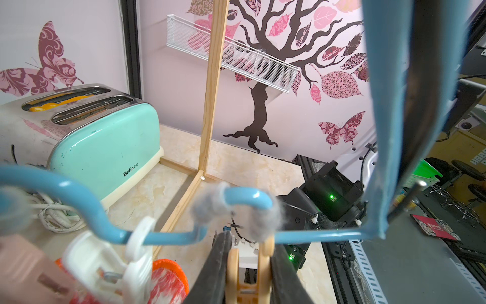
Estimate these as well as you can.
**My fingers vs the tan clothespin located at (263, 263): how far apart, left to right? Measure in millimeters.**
About 8 mm right.

